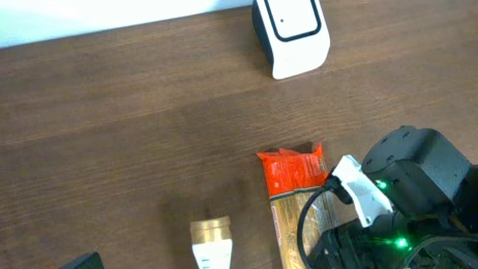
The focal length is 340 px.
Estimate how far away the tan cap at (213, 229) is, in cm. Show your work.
Physical size ≈ 4.3 cm
Opposite edges: (192, 233), (228, 227)
Size in pixels = √((228 - 192)² + (233 - 227)²) = 36 px
Distance from the camera = focal length × physical size / size in pixels = 340 × 4.3 / 36 = 40.6 cm
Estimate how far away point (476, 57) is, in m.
0.60
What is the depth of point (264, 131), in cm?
49.2
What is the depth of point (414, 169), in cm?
24.9
